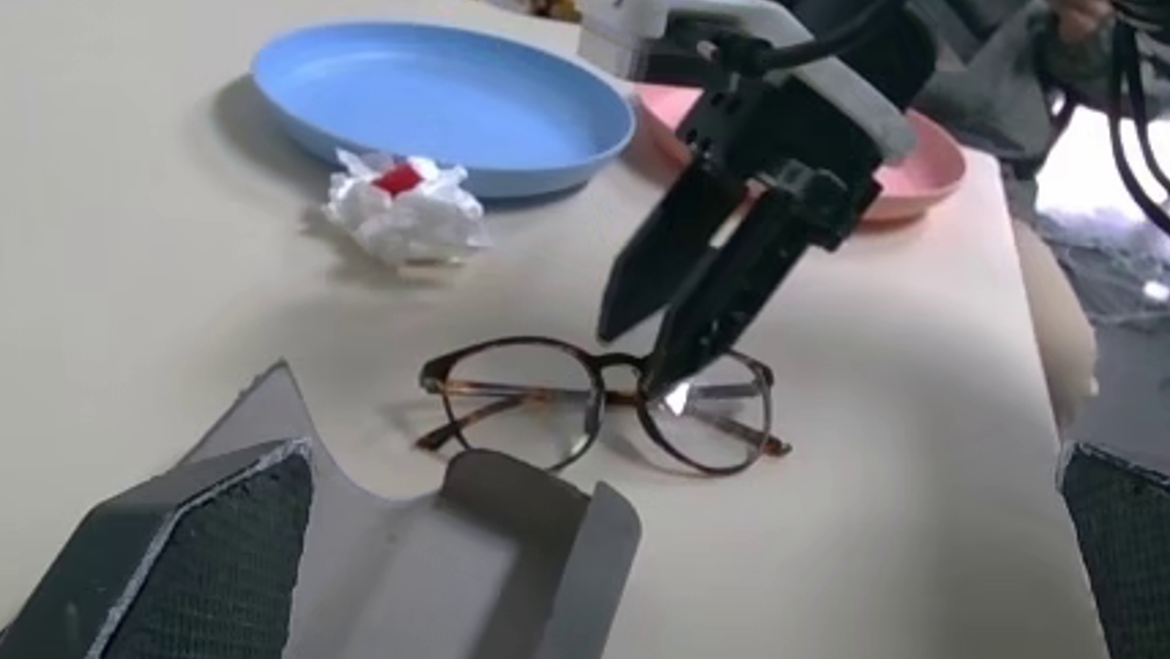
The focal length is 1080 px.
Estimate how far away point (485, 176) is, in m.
0.48
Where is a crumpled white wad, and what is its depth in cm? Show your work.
Position in the image: (403, 211)
Edges: (399, 267), (407, 160)
Span in the image = √((407 - 399)² + (267 - 160)²) = 107 px
Real span ≈ 4.4 cm
Depth = focal length × real span / span in the image = 1080 × 4.4 / 107 = 44.4 cm
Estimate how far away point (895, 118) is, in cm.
31.7
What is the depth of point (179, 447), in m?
0.32
